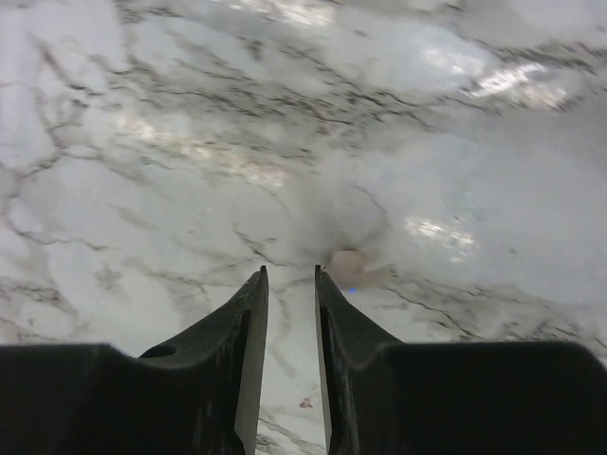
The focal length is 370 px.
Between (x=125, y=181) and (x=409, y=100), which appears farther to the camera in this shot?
(x=125, y=181)

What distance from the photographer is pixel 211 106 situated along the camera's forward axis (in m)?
0.154

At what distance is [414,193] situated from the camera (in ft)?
0.505

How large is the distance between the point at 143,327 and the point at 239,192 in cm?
10.4

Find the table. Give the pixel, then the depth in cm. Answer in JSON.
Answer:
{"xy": [143, 142], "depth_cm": 16.5}

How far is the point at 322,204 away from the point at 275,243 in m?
0.030

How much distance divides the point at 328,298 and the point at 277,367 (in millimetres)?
111

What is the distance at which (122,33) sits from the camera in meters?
0.148

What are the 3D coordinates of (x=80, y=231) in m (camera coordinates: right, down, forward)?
(-0.117, 0.001, 0.190)

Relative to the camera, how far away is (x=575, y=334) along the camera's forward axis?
0.167 m

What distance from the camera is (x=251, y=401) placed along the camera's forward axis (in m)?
0.108

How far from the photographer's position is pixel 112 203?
0.180 metres

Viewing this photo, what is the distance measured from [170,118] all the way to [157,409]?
0.445 ft

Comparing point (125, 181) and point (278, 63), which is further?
point (125, 181)

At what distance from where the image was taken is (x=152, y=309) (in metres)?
0.203

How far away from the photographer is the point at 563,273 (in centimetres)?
15.7

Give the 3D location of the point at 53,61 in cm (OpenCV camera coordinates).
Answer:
(-10.8, -7.2, 15.7)
